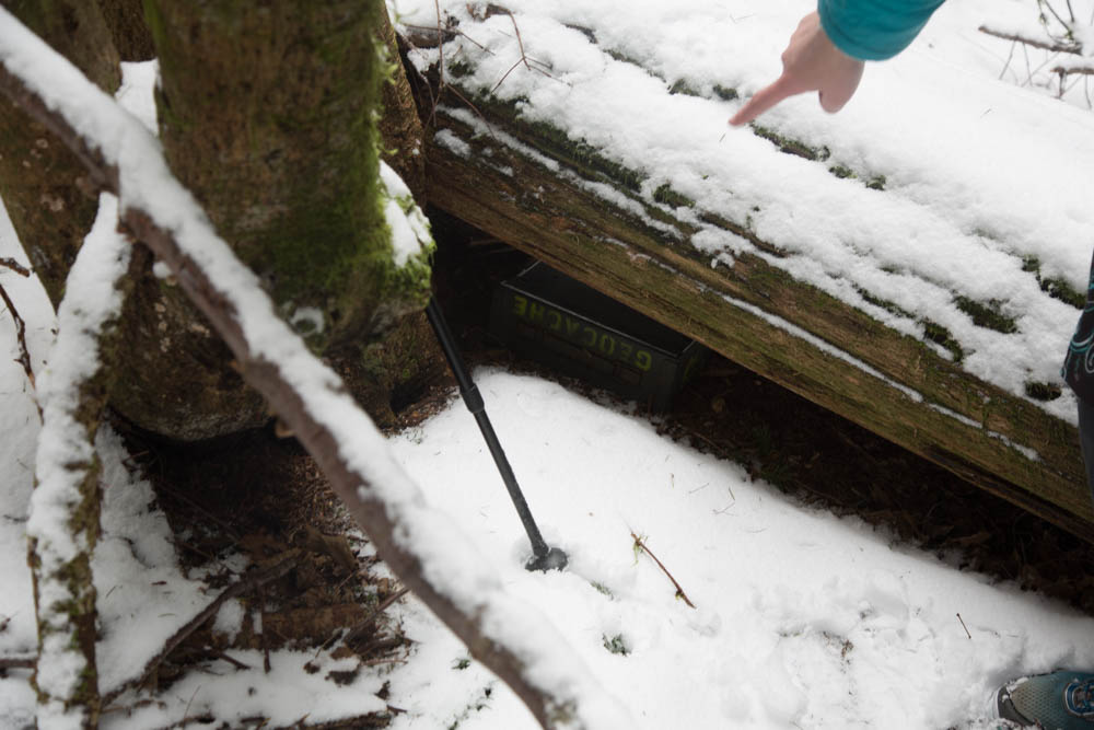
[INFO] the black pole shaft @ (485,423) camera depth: 1.3 metres
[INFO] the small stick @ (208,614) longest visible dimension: 0.3 metres
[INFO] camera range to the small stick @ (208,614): 1.2 metres
